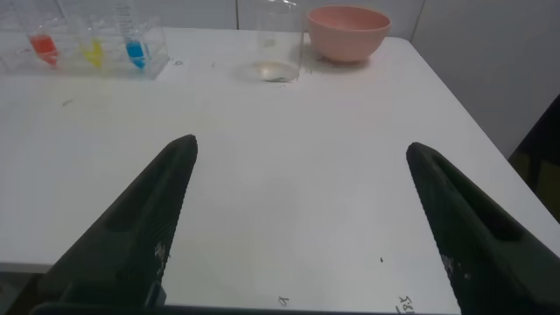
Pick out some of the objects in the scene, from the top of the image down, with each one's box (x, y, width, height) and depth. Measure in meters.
1. tube with blue liquid: [113, 0, 36, 69]; 0.404 m
2. tube with red liquid: [13, 0, 46, 67]; 0.452 m
3. pink bowl: [307, 5, 84, 57]; 0.452 m

